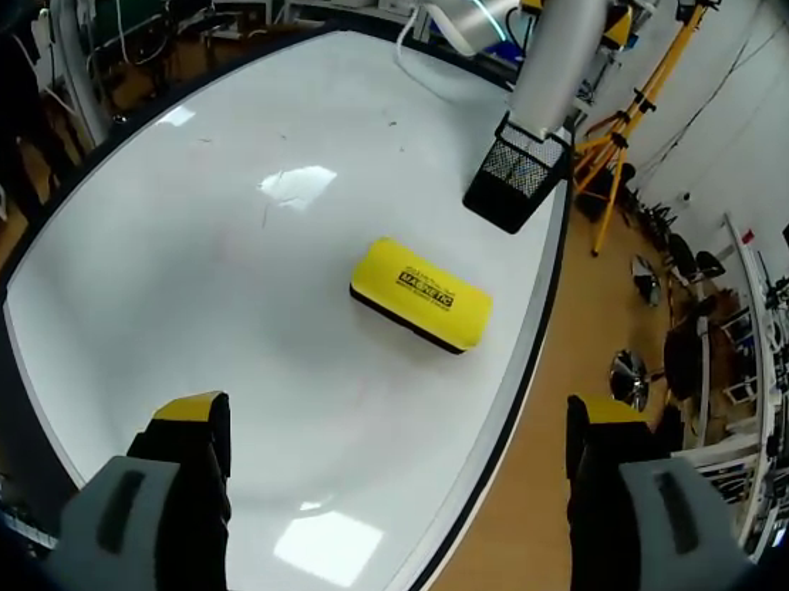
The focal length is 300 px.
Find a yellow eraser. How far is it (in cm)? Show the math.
Position in the image: (395, 283)
Edges: (360, 262), (483, 331)
Size in the image = √((483 − 360)² + (331 − 262)²) = 141 px
True size ≈ 10.8 cm
Depth = focal length × true size / size in the image = 300 × 10.8 / 141 = 23.0 cm
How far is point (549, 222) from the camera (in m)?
0.343
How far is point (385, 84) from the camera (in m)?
0.428
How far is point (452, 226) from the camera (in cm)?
30.1
